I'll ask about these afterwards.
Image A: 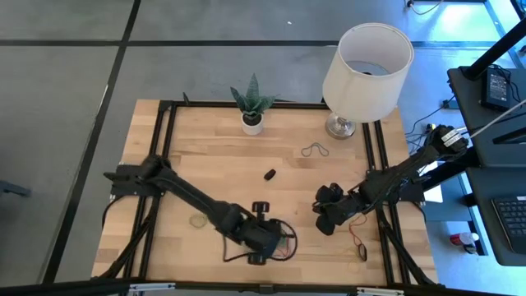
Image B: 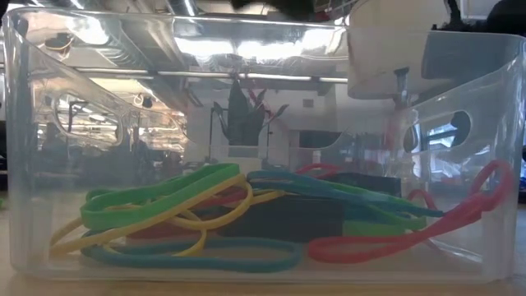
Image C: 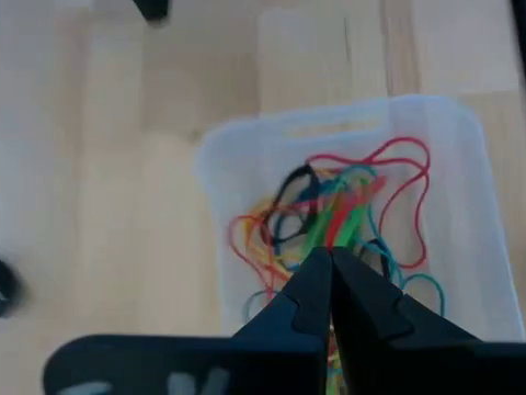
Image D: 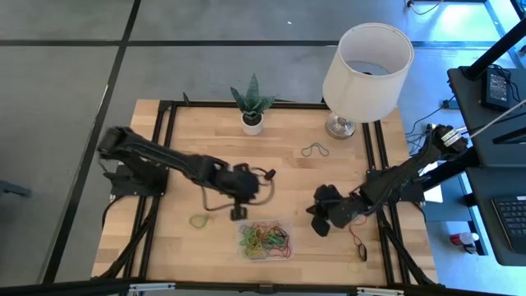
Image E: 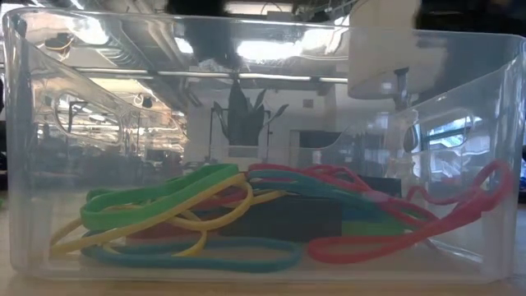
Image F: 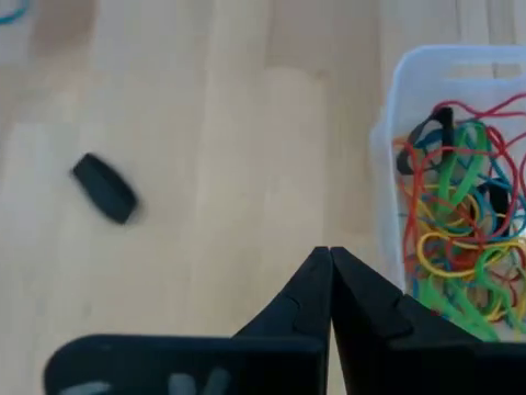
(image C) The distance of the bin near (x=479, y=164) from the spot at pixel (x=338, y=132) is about 98 mm.
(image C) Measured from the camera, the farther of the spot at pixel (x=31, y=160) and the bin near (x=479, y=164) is the spot at pixel (x=31, y=160).
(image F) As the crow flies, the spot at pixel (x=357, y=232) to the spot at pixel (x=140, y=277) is 155 mm.
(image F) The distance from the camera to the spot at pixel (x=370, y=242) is 251 mm.
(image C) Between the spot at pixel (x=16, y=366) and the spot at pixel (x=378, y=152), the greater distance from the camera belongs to the spot at pixel (x=16, y=366).
